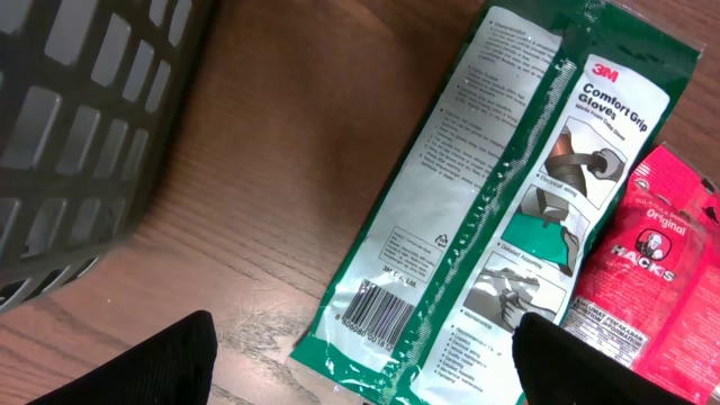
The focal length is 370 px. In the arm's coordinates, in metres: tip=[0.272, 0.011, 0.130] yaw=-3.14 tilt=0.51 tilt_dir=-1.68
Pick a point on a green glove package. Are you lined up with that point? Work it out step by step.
Green glove package: pixel (568, 79)
Going straight down, the gripper lands at: (343, 271)
Gap right in the picture ≈ 0.135 m
Gap up in the picture ≈ 0.120 m
Picture right, in the arm's axes = (cos(yaw), sin(yaw)) = (cos(-3.14), sin(-3.14)) = (-1.000, -0.002)
Picture up, in the arm's axes = (-sin(yaw), cos(yaw)) = (0.002, -1.000)
Move = gap right * picture right + gap up * picture up = 0.135 * (-1.000, -0.002) + 0.120 * (0.002, -1.000) = (-0.135, -0.120) m
New position = tip + move = (0.272, 0.011) + (-0.135, -0.120) = (0.137, -0.109) m
Length of the move = sqrt((-0.135)^2 + (-0.120)^2) = 0.181 m
Lined up (within 0.02 m)? 0.181 >= 0.02, so no
